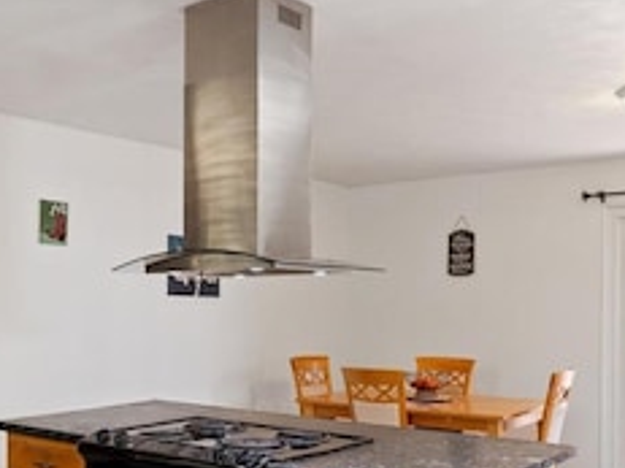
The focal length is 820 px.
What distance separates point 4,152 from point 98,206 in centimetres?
72

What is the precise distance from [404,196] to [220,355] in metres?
2.20

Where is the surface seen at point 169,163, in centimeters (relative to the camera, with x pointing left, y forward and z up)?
(98, 546, 46)

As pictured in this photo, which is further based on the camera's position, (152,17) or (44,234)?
(44,234)

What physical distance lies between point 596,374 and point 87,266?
363 cm

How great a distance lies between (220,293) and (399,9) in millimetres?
3174

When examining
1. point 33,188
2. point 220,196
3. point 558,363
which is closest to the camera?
point 220,196

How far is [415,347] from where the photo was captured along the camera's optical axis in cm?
684

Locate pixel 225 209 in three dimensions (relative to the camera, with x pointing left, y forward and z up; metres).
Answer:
(0.31, 2.81, 0.08)

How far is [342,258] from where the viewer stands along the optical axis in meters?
7.29

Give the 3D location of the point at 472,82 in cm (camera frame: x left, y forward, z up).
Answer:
(-72, 408, 70)

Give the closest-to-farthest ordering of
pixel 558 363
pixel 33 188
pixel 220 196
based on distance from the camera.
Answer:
pixel 220 196 → pixel 33 188 → pixel 558 363

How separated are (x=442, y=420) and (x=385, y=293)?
2.43 m

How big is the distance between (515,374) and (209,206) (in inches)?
163

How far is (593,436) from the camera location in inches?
237

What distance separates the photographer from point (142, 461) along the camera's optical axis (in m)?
2.54

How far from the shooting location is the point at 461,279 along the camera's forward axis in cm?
668

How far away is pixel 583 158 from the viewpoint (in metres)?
6.07

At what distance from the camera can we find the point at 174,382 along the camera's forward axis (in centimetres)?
540

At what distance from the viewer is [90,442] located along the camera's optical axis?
267 centimetres

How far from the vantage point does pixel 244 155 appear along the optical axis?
2.79 metres

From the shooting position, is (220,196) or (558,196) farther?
(558,196)
